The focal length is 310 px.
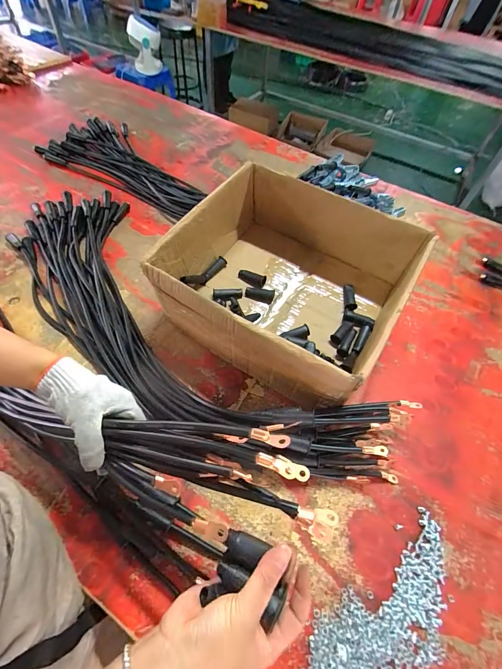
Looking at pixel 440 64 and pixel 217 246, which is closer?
pixel 217 246

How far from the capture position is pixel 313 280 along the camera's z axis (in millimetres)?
687

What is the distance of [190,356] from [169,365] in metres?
0.045

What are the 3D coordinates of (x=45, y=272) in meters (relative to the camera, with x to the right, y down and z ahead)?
(-0.462, -0.139, 0.688)

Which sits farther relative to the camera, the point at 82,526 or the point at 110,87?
the point at 110,87

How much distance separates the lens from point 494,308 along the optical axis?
734 millimetres

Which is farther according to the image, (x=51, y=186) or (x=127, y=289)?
(x=51, y=186)

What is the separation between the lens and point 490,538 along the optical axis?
18.36 inches

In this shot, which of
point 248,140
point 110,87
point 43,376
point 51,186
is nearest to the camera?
point 43,376

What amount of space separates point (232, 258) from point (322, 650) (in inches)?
26.15

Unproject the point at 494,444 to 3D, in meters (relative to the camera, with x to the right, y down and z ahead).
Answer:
(0.436, 0.197, 0.550)

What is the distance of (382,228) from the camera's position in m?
0.599

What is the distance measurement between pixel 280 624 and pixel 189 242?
567mm

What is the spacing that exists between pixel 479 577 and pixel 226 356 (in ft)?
1.645

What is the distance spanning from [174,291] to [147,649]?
0.416 meters

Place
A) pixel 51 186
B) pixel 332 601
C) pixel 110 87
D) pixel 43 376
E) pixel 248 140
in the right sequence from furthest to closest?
pixel 110 87 → pixel 248 140 → pixel 51 186 → pixel 332 601 → pixel 43 376

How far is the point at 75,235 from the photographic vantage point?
743 mm

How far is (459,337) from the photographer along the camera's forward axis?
26.90 inches

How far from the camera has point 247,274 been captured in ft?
2.236

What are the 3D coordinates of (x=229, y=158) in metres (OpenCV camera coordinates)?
(-0.073, -0.612, 1.066)

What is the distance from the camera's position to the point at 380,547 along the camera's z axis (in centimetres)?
44.7

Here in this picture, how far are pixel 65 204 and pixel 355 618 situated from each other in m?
1.012

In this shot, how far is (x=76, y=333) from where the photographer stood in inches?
24.41
